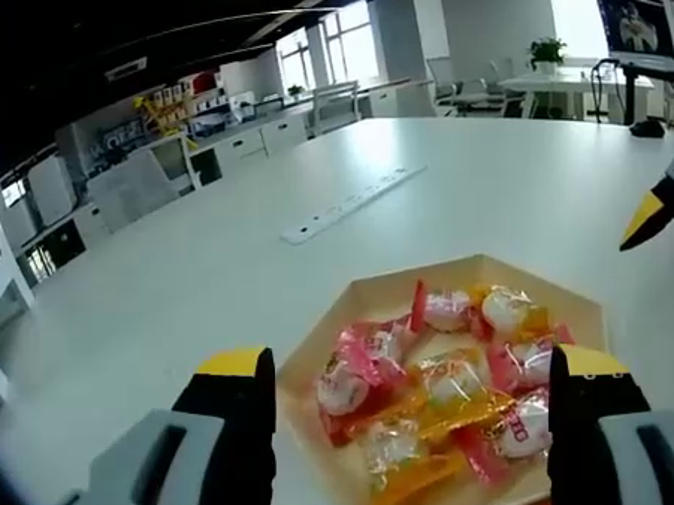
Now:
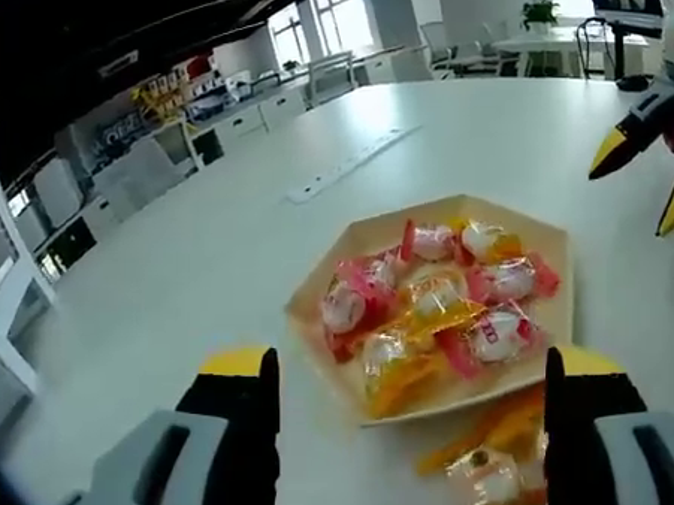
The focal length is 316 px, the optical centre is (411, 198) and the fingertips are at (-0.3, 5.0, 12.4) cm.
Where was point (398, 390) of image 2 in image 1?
[408, 492]
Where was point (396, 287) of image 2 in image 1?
[404, 364]
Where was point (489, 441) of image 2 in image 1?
out of view
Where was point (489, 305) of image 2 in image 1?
[517, 396]
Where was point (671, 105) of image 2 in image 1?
out of view
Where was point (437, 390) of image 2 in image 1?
[454, 492]
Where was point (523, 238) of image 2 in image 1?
[551, 309]
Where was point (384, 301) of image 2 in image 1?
[391, 382]
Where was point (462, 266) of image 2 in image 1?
[481, 341]
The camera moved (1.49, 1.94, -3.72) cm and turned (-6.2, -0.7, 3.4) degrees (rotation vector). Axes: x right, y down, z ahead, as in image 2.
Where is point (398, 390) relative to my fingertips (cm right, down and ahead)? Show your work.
In image 1: (408, 492)
Lens distortion: too large to triangulate
Estimated depth ≈ 14.9 cm
Right of the camera ≈ -0.7 cm
Down from the camera ≈ 10.4 cm
Offset = (right, down, depth) - fingertips = (-0.7, 10.4, 14.9) - (-0.3, 5.0, 12.4) = (-0.4, 5.4, 2.5) cm
Between the fingers? no
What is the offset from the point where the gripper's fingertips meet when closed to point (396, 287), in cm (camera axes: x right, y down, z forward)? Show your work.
In image 1: (404, 364)
Lens distortion: too large to triangulate
Estimated depth ≈ 22.7 cm
Right of the camera ≈ -1.1 cm
Down from the camera ≈ 6.6 cm
Offset = (right, down, depth) - fingertips = (-1.1, 6.6, 22.7) - (-0.3, 5.0, 12.4) = (-0.8, 1.6, 10.3) cm
Between the fingers? no
